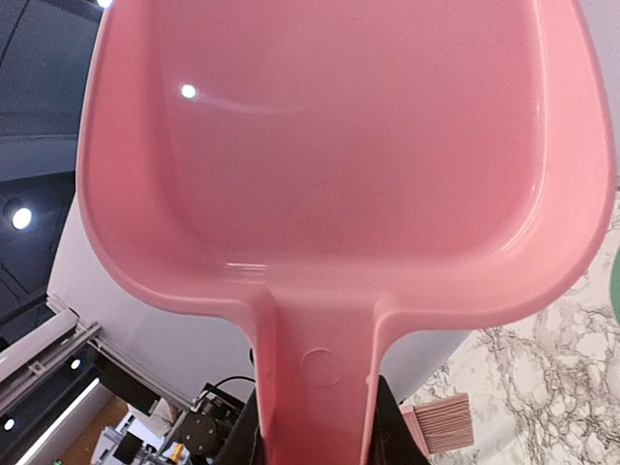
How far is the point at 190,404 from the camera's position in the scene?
0.782 m

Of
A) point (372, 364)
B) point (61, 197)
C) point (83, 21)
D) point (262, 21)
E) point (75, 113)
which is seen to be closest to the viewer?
point (372, 364)

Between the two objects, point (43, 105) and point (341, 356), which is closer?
point (341, 356)

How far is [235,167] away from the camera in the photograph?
0.096 m

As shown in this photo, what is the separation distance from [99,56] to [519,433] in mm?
570

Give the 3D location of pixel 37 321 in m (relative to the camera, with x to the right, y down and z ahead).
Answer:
(-3.114, 1.068, 2.972)

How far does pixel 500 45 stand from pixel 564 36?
24mm

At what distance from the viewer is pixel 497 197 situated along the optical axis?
3.25 inches

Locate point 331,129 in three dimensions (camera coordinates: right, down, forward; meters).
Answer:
(0.008, -0.028, 0.090)

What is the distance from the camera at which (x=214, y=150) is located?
0.097 m

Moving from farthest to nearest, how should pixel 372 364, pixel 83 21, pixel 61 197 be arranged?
pixel 61 197, pixel 83 21, pixel 372 364

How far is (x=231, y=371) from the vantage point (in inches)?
30.06

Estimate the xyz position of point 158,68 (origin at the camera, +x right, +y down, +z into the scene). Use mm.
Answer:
(-48, -54, 96)

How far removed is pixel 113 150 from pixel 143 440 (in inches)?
150.13

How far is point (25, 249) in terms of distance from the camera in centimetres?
263.6

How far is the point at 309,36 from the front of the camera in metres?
0.088

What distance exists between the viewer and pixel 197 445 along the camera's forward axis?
13.53 inches

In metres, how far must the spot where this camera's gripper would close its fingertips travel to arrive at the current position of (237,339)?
0.699

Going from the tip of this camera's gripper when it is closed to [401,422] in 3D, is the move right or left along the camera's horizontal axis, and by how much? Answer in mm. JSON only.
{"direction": "right", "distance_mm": 24}

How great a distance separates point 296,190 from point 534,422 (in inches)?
19.34

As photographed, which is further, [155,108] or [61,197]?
[61,197]

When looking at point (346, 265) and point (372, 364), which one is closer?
point (372, 364)

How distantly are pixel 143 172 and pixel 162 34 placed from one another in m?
0.049

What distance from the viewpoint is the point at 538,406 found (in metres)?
0.347

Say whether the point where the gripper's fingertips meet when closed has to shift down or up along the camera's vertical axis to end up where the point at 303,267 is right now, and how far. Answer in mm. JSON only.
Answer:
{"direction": "up", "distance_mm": 41}

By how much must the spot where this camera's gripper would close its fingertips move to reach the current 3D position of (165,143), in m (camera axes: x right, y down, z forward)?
(-0.045, -0.080, 0.006)

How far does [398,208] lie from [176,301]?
0.062 metres
